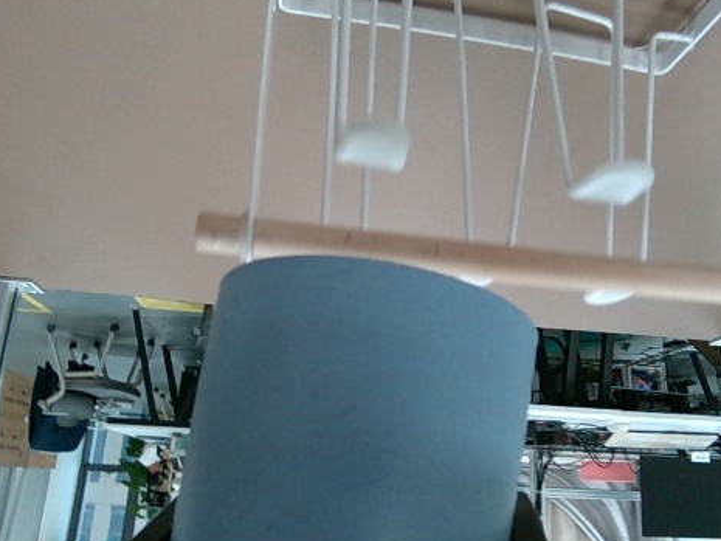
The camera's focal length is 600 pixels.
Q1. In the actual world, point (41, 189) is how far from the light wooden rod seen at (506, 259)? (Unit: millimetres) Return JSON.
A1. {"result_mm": 507}

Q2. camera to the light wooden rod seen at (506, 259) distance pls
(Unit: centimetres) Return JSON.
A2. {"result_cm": 21.9}

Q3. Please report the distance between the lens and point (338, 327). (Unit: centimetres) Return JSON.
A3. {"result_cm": 10.0}

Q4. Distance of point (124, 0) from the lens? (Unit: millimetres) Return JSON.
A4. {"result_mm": 350}

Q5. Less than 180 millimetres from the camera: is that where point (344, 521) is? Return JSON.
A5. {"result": true}

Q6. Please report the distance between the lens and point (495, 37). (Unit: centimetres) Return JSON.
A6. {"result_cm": 35.2}

